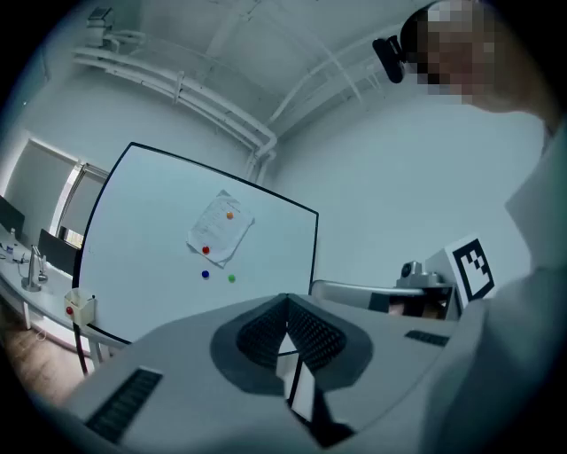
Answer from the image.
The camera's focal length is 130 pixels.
Seen from the camera, point (232, 170) lies at a depth of 148.3 cm.
Between point (343, 292) and point (171, 204), the distance is 66.4 cm.
The scene depth at point (343, 292) is 10.9 cm.
For point (217, 239) versus point (309, 233), closer to the camera is point (217, 239).
The estimated depth of point (331, 170) from the camera is 124.0 cm.
The range from the camera to point (171, 204) is 46.9 cm.
As far as I can tell, point (206, 287) is 48.1 cm from the camera.
